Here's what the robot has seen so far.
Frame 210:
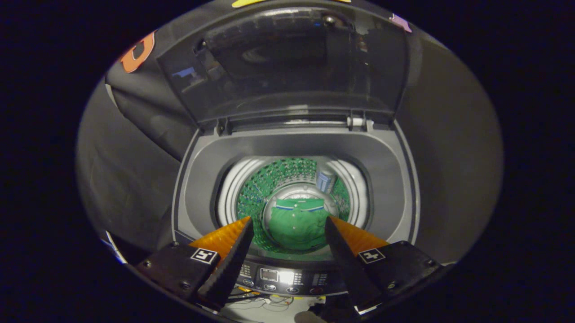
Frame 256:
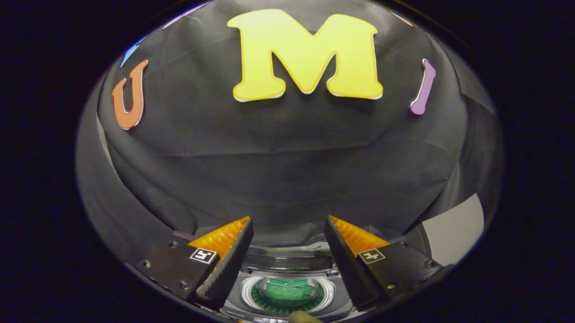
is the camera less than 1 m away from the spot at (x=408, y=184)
yes
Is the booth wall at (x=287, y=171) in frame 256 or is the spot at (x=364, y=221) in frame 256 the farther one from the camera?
spot at (x=364, y=221) in frame 256
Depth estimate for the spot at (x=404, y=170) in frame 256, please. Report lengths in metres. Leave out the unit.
0.521
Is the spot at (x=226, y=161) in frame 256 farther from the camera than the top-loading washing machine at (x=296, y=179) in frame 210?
yes
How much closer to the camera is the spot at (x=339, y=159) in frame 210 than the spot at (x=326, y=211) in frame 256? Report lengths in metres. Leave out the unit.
0.428
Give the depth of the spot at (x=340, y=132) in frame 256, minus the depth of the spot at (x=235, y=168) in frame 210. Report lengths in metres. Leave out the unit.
0.103
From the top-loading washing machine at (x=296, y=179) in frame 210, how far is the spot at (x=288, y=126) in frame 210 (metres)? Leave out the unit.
0.110
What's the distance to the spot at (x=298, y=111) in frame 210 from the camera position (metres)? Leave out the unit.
0.229
